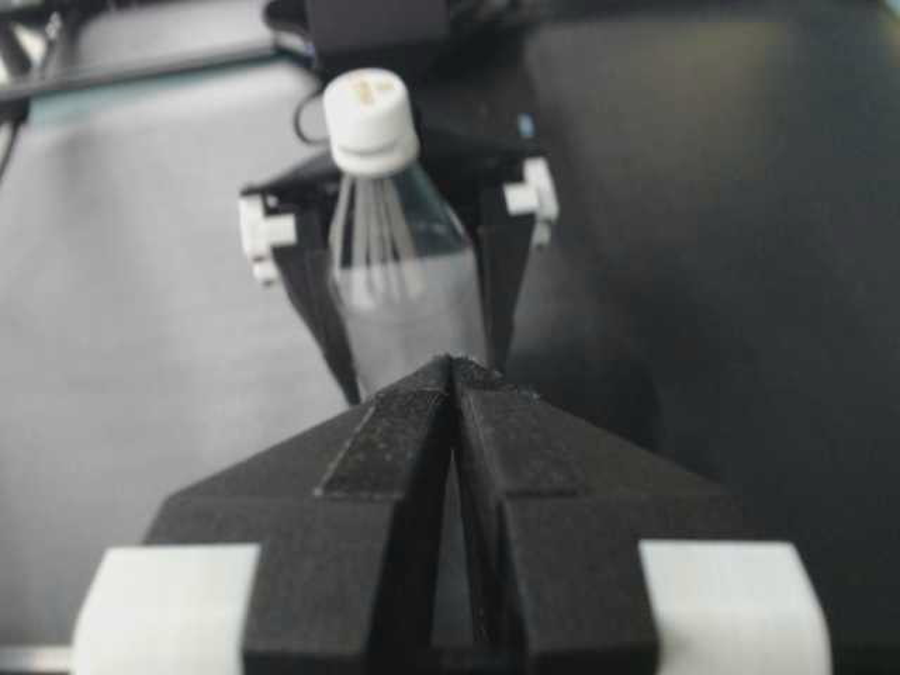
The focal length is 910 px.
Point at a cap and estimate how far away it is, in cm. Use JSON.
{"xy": [367, 101], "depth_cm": 33.3}
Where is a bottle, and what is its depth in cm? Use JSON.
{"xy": [404, 267], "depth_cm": 37.4}
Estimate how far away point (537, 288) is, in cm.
55.1
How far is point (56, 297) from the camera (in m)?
0.613
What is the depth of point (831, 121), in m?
0.618
